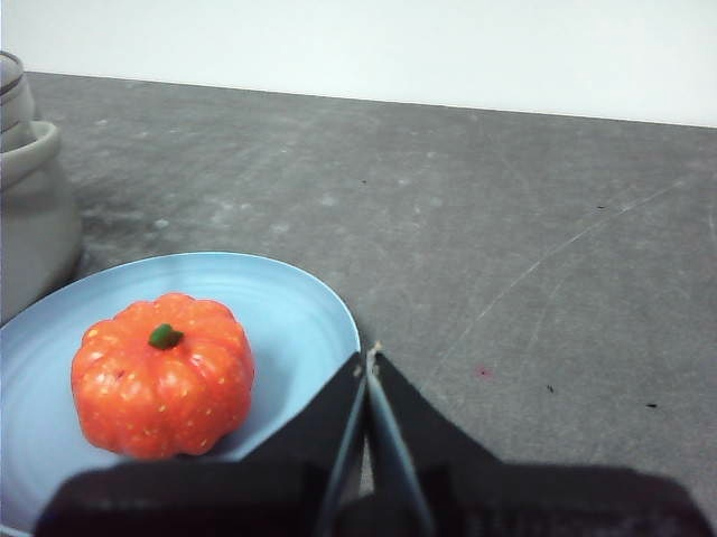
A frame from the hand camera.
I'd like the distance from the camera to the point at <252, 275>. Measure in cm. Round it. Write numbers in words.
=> thirty-four centimetres
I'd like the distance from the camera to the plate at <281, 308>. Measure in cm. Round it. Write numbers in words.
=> thirty-three centimetres
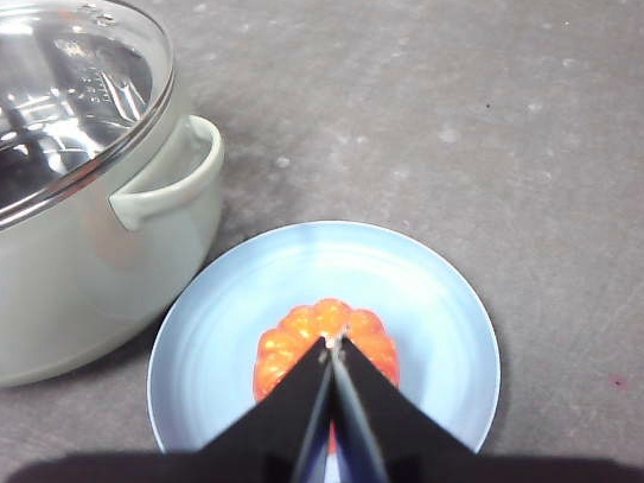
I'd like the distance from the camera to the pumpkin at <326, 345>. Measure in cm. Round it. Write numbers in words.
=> twelve centimetres
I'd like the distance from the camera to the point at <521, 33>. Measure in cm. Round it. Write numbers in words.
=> fifty-six centimetres
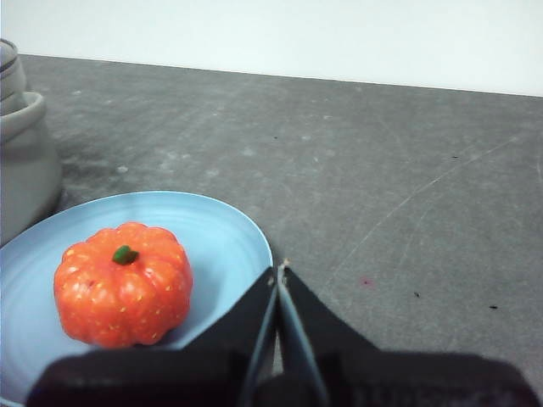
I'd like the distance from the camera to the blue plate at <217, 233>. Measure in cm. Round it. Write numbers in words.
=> thirty-three centimetres
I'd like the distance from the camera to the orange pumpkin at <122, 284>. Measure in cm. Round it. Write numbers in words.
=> twenty-one centimetres
